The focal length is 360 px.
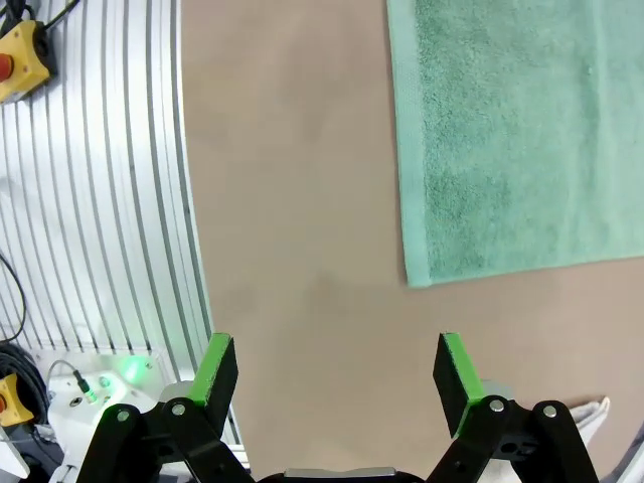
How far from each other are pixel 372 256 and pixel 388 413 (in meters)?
0.152

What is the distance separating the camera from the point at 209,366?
0.110 m

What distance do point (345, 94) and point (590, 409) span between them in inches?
17.07

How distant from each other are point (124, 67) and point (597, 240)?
0.505 metres

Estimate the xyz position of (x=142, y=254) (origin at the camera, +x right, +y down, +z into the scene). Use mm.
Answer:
(-211, 9, 392)

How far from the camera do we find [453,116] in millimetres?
231

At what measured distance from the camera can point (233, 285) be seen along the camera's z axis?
260 millimetres

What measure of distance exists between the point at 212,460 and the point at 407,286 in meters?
0.214

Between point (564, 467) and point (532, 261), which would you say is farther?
point (532, 261)

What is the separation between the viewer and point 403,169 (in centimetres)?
24.2

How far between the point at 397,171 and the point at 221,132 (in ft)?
0.397

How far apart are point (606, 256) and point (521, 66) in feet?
0.620

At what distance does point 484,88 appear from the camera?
0.226m

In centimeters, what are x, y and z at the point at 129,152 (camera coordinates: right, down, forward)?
(-21.4, -10.3, 35.6)

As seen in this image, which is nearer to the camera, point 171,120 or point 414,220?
point 414,220

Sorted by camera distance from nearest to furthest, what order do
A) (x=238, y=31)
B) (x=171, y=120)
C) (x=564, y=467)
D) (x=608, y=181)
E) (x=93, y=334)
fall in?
(x=564, y=467) → (x=238, y=31) → (x=608, y=181) → (x=171, y=120) → (x=93, y=334)

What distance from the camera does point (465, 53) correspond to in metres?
0.218

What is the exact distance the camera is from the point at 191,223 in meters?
0.383

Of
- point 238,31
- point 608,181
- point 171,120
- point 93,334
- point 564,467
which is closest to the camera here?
point 564,467

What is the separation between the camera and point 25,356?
42.9cm

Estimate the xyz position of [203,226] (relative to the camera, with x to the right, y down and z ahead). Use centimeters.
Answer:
(-8.3, -1.4, 24.7)

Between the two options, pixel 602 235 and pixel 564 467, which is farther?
pixel 602 235

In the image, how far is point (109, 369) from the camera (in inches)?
16.74
